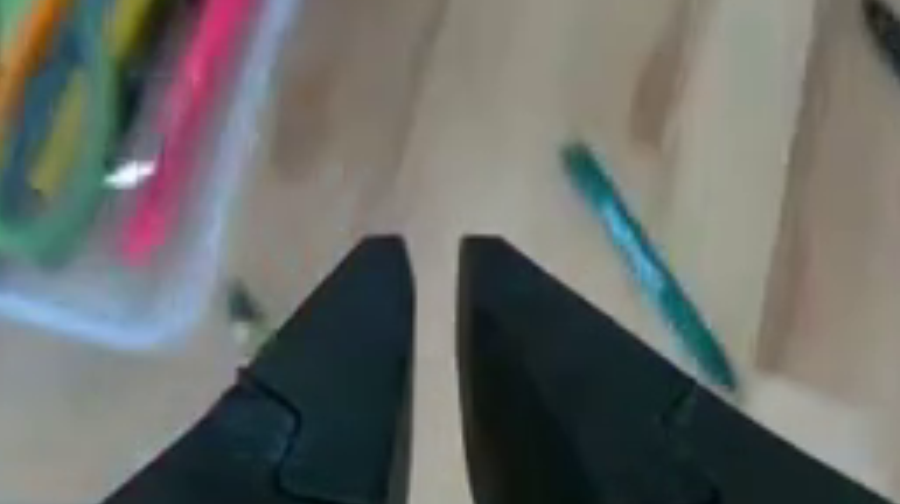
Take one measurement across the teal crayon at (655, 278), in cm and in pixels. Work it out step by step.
Physical size ≈ 9.2 cm
Endpoints: (567, 146), (730, 390)
Size in the image = √((730 − 567)² + (390 − 146)²) = 293 px
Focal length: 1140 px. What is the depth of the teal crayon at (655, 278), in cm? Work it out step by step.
Distance from the camera = focal length × physical size / size in the image = 1140 × 9.2 / 293 = 35.8 cm
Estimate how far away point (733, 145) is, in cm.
38.9
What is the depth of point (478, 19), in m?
0.381
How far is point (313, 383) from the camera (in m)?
0.074
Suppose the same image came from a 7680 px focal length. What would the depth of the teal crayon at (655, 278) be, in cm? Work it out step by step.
Distance from the camera = focal length × physical size / size in the image = 7680 × 9.2 / 293 = 241.1 cm
